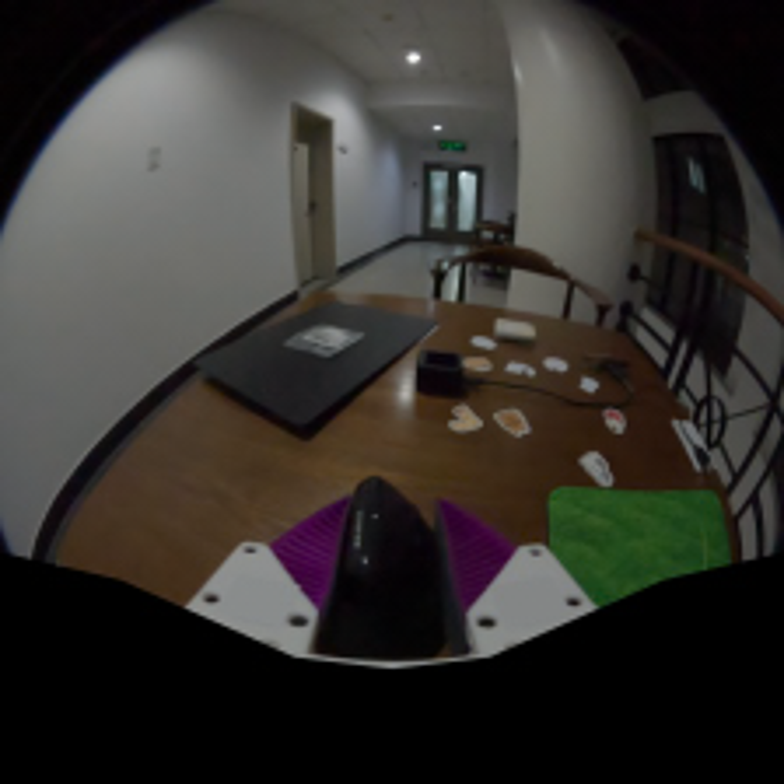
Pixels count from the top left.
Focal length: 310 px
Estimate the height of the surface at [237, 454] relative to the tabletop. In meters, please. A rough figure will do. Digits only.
0.00
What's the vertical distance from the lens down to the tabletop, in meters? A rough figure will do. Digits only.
0.19
